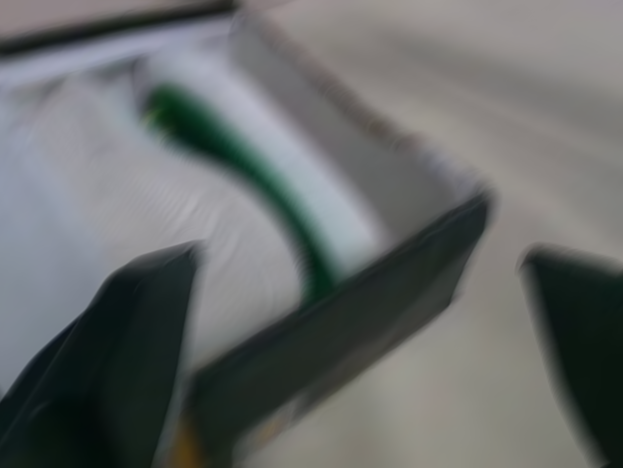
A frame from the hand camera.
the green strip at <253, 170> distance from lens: 19.3 cm
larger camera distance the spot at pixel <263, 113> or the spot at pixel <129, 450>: the spot at pixel <263, 113>
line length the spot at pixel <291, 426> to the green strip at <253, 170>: 9.8 cm
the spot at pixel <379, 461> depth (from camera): 17.3 cm
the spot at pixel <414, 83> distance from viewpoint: 35.5 cm
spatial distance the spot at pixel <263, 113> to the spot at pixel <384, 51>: 21.7 cm
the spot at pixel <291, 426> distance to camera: 17.7 cm
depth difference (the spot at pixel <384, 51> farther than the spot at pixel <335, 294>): 24.3 cm
